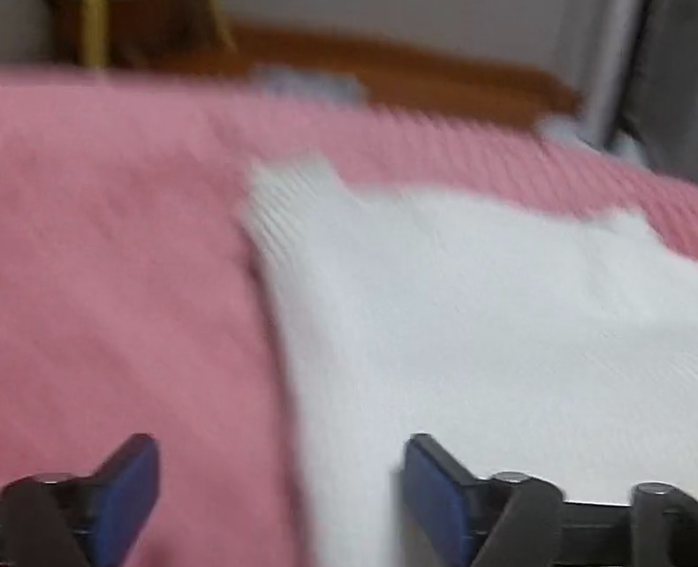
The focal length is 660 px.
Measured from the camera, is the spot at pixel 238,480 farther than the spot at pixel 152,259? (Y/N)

N

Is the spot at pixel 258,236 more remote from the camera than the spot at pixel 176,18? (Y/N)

N

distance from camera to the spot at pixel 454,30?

approx. 168 centimeters

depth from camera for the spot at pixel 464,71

approx. 173 centimeters

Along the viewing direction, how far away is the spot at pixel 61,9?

approx. 151 centimeters

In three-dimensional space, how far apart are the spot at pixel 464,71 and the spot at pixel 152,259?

approx. 158 centimeters

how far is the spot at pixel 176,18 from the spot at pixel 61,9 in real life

approx. 31 centimeters

